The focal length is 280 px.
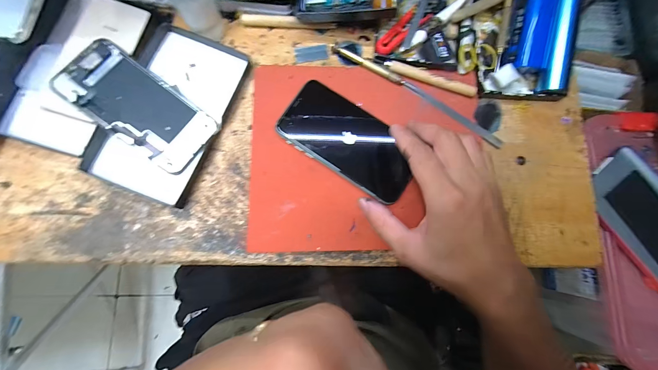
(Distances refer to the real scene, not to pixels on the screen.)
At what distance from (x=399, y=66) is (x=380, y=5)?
63mm

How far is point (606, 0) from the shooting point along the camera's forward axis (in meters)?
0.512

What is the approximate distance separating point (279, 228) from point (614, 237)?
1.294 feet

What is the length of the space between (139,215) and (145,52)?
6.69 inches

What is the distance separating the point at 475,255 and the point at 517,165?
0.565 feet

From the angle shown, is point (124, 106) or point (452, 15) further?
point (452, 15)

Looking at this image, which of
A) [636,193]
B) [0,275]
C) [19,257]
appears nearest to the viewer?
[19,257]

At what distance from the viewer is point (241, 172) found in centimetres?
29.0

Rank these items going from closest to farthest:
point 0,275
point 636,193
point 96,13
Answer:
1. point 96,13
2. point 636,193
3. point 0,275

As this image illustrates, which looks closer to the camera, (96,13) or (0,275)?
(96,13)

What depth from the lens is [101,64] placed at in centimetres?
27.3

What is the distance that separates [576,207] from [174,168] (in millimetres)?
435

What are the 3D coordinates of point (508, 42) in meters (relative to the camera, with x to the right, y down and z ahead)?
(0.206, -0.164, 0.319)

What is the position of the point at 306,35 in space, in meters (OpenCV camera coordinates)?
(-0.027, -0.174, 0.324)

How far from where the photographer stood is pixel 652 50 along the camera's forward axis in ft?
1.686

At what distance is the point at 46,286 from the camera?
594mm

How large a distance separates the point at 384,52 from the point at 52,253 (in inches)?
15.41

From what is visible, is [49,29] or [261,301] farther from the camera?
[261,301]

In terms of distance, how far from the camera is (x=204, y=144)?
0.952ft

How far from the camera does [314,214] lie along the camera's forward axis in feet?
0.927

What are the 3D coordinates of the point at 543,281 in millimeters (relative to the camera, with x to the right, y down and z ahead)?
(334, 151, 434)

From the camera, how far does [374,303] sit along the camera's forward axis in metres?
0.415

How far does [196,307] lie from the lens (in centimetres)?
43.6
